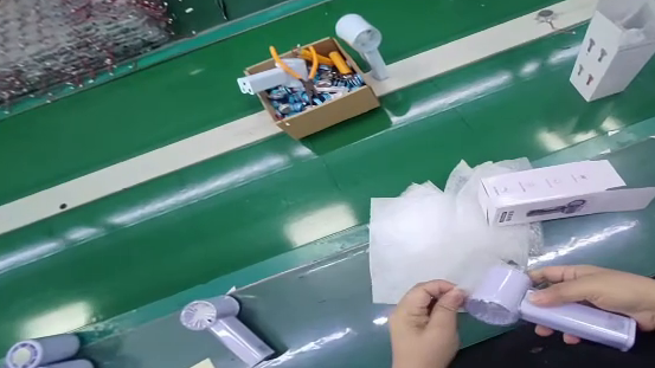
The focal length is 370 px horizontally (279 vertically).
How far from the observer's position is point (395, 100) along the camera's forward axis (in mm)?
783

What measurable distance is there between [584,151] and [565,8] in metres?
0.414

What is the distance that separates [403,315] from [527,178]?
31.2 centimetres

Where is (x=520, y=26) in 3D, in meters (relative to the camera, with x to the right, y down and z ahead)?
(0.377, -0.419, 0.685)

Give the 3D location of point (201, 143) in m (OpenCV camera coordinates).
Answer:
(-0.236, -0.104, 0.854)

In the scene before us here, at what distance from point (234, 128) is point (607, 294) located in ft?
2.519

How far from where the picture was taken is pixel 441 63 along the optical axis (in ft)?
2.353

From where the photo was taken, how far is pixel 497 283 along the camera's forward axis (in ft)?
1.078

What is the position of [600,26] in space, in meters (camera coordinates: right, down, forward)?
(0.369, -0.294, 0.446)

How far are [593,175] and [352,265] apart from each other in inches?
16.37

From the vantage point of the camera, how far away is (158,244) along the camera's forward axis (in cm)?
82.5

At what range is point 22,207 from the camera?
96.2cm

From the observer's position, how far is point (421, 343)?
308mm

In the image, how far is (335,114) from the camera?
722mm

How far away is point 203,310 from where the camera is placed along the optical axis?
2.033ft

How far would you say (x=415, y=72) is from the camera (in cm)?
73.4
